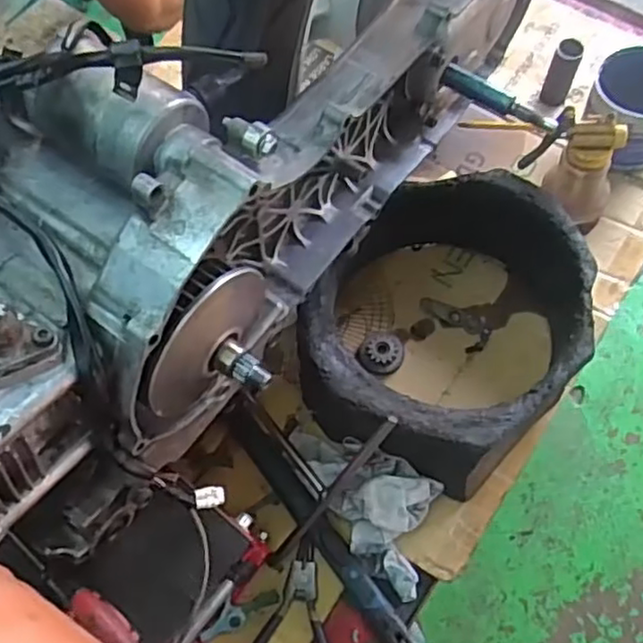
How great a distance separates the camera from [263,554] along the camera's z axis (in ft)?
1.99

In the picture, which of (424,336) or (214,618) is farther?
(424,336)

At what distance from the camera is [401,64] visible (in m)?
0.44

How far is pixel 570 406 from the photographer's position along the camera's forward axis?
1.38 meters

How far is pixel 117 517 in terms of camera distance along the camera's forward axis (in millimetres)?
467

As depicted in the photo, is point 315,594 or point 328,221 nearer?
point 328,221

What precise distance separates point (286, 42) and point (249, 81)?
3.7 cm

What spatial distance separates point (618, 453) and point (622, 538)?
16.0 centimetres

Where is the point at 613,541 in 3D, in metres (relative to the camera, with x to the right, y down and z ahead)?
(0.537, 0.405, 1.256)

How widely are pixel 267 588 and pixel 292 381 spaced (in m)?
0.20

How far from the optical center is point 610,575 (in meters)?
1.24

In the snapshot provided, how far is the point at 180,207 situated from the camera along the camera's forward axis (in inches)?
13.65

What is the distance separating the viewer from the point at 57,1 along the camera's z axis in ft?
6.22

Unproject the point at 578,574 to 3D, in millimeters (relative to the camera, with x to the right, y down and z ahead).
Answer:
(466, 459, 1237)

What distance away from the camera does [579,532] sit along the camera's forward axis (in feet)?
4.15

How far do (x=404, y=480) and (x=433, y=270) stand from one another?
0.819 ft

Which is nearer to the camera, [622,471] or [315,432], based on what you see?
[315,432]

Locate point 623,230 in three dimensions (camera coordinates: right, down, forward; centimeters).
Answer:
(32.9, -9.9, 74.3)

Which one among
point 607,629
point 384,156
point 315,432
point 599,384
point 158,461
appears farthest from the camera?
point 599,384

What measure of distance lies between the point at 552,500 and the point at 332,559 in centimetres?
82.1

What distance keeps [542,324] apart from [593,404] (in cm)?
76.9

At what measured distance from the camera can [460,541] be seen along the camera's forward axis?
24.56 inches

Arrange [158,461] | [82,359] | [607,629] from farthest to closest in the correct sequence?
[607,629] → [158,461] → [82,359]
